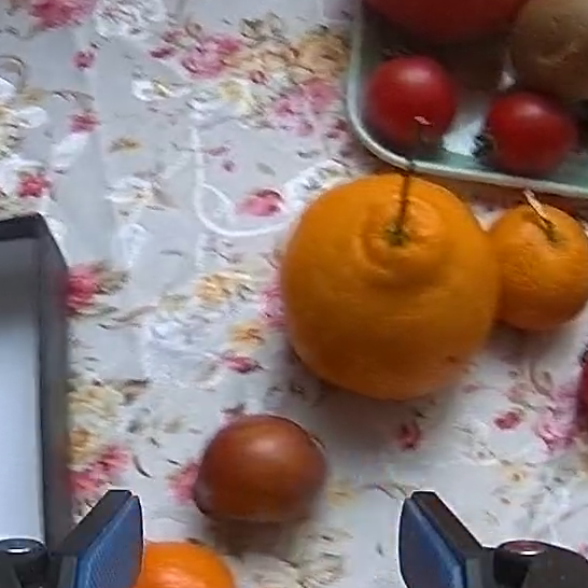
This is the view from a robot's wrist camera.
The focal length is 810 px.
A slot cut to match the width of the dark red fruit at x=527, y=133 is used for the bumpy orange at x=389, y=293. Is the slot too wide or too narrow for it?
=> too narrow
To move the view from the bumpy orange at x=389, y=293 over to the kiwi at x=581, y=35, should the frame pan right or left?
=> right
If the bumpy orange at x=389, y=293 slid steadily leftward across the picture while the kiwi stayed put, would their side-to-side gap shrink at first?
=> no
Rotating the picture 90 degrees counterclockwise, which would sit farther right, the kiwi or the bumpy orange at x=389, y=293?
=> the bumpy orange
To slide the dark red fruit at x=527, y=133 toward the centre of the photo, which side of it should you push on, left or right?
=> right
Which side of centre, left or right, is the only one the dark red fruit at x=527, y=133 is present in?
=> right
